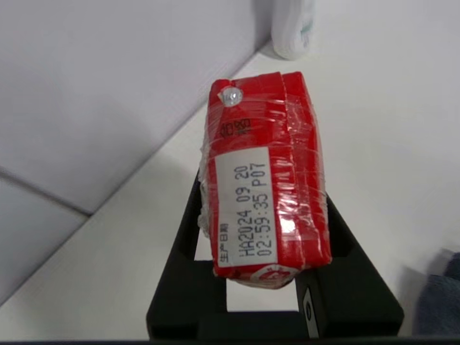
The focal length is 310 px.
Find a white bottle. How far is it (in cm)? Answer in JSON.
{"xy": [296, 13], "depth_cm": 30.2}
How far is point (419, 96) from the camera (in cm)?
31.0
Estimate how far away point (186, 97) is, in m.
0.316
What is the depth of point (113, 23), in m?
0.204
